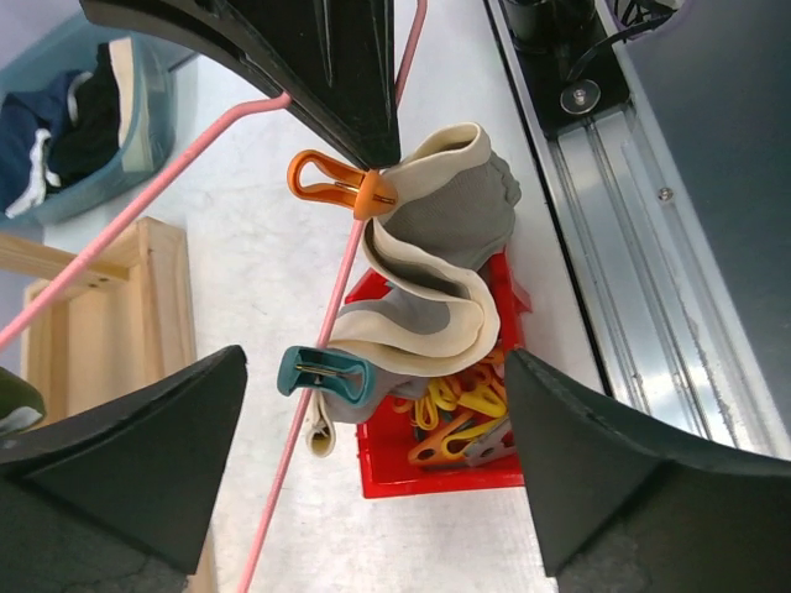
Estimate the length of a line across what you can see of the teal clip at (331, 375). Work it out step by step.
Physical span: about 3.4 cm
Edges: (279, 367), (373, 383)
Apparent span = sqrt((373 - 279)^2 + (383 - 367)^2) = 95 px
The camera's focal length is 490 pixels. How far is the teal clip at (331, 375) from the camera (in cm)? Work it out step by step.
Depth = focal length * physical span / apparent span = 490 * 3.4 / 95 = 17.5 cm
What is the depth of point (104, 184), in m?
0.590
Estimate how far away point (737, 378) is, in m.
0.306
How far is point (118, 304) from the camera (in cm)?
59.7
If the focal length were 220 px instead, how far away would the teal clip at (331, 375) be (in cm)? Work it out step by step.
Depth = focal length * physical span / apparent span = 220 * 3.4 / 95 = 7.9 cm
